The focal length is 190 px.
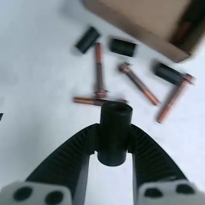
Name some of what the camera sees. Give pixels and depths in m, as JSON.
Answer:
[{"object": "upright black sleeve", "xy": [114, 127], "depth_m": 0.119}, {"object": "cardboard box", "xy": [150, 18], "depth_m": 0.248}, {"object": "bolt", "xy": [172, 100], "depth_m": 0.247}]

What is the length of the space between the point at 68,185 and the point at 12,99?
0.23 metres

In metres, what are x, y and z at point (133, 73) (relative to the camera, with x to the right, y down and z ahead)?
(0.041, -0.038, 0.250)

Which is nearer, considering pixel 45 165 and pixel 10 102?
pixel 45 165

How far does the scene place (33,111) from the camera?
0.901 feet

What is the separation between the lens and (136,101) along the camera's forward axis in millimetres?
260

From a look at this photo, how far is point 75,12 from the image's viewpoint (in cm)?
25.9

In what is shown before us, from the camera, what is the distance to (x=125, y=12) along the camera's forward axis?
9.88 inches

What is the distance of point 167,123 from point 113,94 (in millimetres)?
85

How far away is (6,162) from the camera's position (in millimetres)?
285

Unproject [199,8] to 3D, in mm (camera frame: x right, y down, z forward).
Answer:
(117, -115, 225)

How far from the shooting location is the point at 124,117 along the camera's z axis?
0.12 m

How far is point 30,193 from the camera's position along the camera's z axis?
7.6 centimetres

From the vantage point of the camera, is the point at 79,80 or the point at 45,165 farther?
the point at 79,80

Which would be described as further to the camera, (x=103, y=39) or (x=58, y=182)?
(x=103, y=39)

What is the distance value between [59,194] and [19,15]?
25.9 cm

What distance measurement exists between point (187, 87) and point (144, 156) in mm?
184

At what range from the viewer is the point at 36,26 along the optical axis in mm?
265
